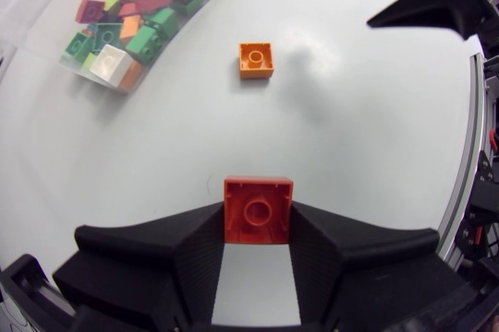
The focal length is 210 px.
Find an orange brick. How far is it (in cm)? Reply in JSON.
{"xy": [257, 61], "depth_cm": 18.6}
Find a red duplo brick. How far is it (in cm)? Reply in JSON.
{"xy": [258, 211], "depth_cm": 10.0}
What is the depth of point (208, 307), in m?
0.065
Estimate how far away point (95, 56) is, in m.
0.154
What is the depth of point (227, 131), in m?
0.198
